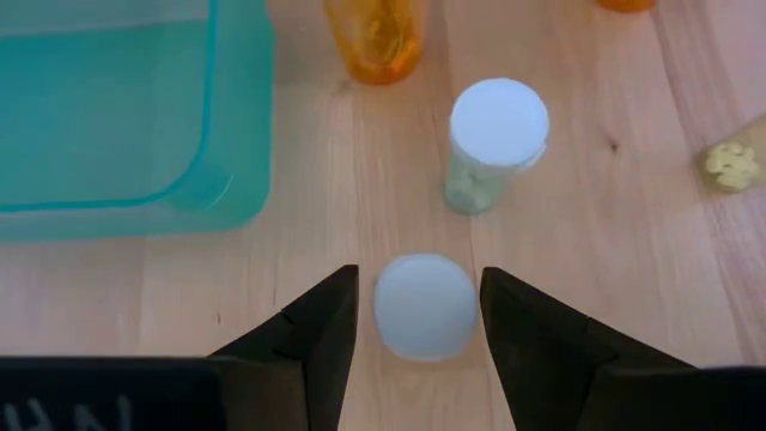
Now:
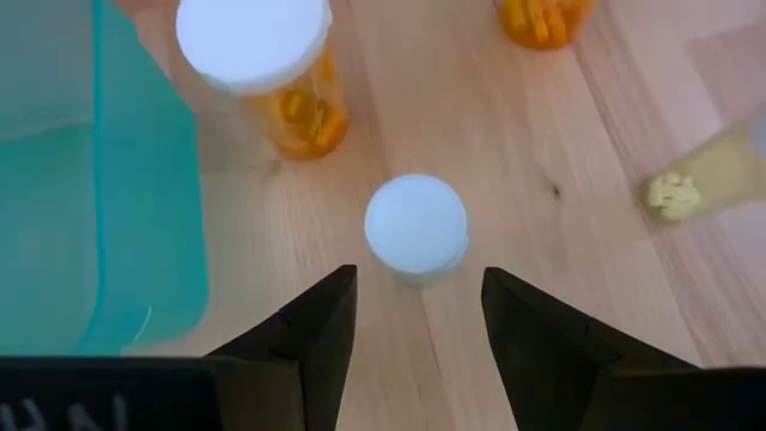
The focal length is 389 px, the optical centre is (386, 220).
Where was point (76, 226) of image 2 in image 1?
[150, 118]
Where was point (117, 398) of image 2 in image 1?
on the gripper
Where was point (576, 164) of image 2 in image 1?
[637, 124]
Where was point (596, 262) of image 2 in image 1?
[644, 217]
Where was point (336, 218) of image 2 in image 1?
[397, 142]
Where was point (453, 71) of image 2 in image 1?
[528, 20]
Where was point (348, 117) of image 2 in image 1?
[421, 51]
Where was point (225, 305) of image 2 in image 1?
[282, 207]
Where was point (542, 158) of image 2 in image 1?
[605, 114]
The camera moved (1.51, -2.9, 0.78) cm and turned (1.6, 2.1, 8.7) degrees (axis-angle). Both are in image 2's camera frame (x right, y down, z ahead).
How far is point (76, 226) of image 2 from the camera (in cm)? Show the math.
Same point in image 1: (150, 118)
Lens distortion: small
Corrected for the turn = (150, 118) rotated by (-1.6, -2.1, -8.7) degrees = (119, 166)
Disparity in y = 166 - 226 = -60 px
Pixels from centre = 166 - 220 = -54 px
Depth = (focal length × move down - pixels from centre × move ahead) / disparity = (389 × (-2.9) - (-54) × 0.78) / (-60) = (-1128.1 - (-42.12)) / (-60) = -1085.98 / (-60) = 18.1 cm
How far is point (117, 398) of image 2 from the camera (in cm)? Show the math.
Same point in image 1: it moves with the camera, so can't triangulate
Estimated depth ≈ 3.5 cm
